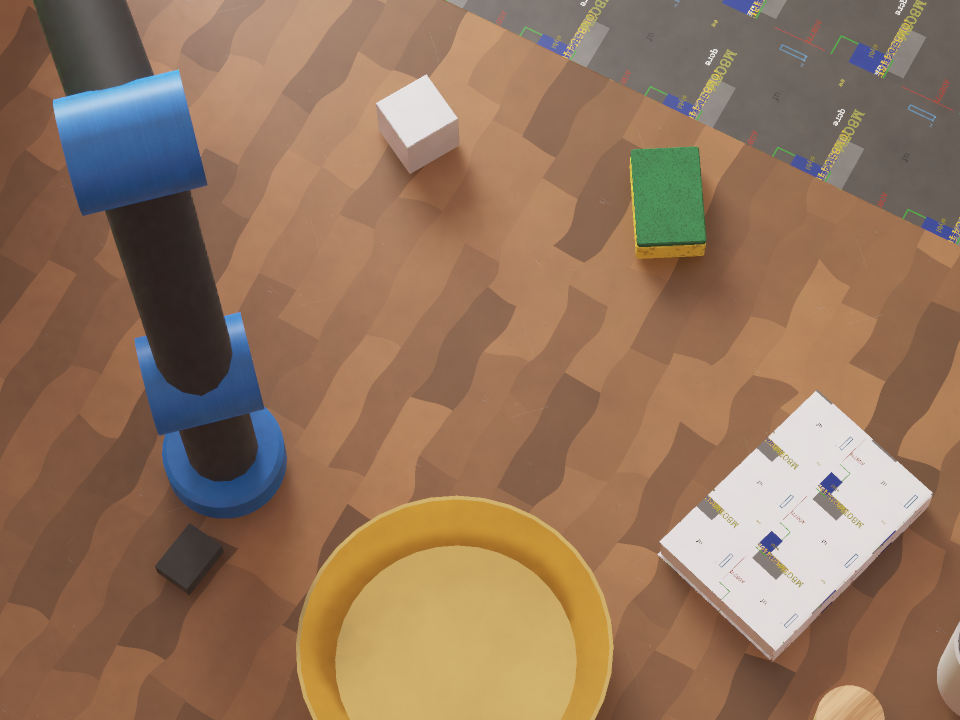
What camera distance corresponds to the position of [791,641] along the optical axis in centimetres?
208.3

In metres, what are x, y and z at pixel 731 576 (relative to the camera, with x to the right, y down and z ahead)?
(0.193, 0.166, 2.077)

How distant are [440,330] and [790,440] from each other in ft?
0.98

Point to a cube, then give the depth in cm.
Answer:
[418,124], 220.8 cm

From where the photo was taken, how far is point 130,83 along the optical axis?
1.66 m

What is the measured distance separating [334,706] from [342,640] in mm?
57

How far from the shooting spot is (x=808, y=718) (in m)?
2.07

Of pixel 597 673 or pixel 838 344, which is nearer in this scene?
pixel 597 673

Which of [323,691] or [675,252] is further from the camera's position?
[675,252]

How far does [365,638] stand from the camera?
82.37 inches

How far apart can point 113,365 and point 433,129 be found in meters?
0.32

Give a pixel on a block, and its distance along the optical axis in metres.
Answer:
(189, 559), 2.106 metres

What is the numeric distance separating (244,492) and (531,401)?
0.797 ft

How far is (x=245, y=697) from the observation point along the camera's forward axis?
208.0 centimetres

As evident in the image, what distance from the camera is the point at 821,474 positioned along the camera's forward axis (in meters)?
2.11

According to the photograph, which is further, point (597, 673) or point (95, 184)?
point (597, 673)

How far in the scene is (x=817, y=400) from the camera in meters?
2.13

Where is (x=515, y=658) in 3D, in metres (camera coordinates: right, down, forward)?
(0.027, 0.230, 2.084)

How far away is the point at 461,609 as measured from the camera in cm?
210.0
